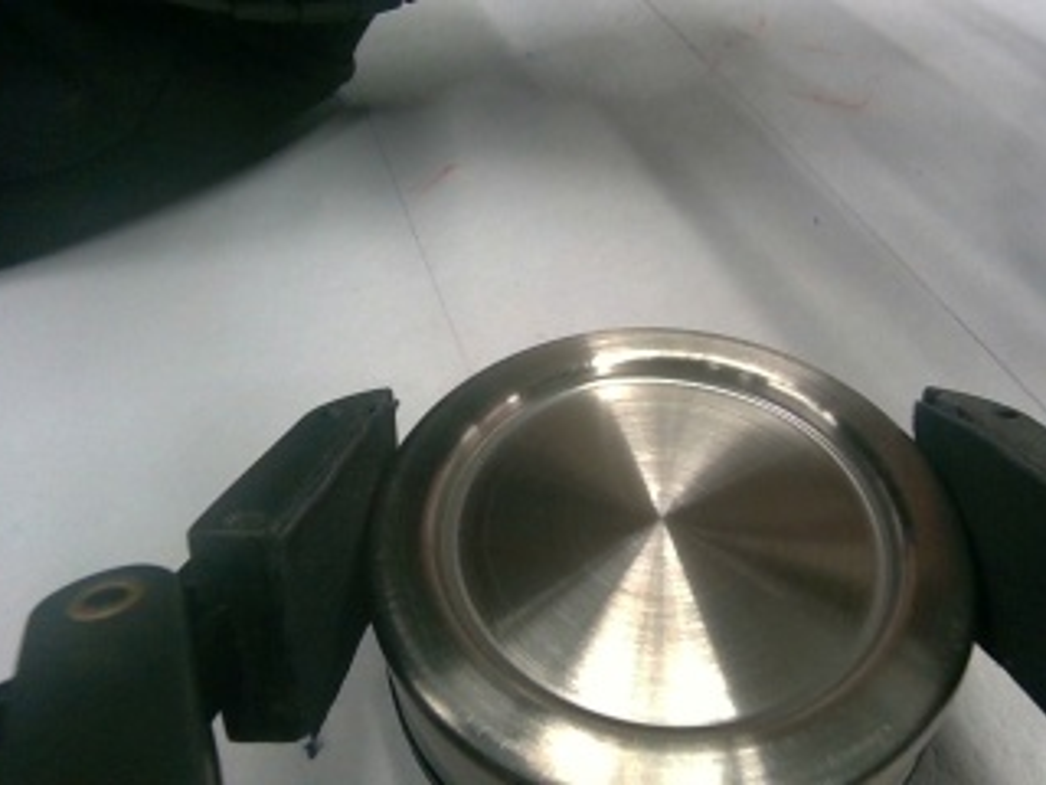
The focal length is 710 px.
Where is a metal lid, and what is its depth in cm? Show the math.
Location: (674, 580)
Edge pixels: (377, 556), (965, 556)
Apparent span = 965 - 377 = 588 px
Actual span ≈ 6.3 cm
Distance from the camera = focal length * actual span / apparent span = 710 * 6.3 / 588 = 7.6 cm
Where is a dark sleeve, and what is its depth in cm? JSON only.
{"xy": [83, 106], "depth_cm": 16.3}
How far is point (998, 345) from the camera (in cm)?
13.7
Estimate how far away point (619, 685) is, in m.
0.07
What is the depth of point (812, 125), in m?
0.18
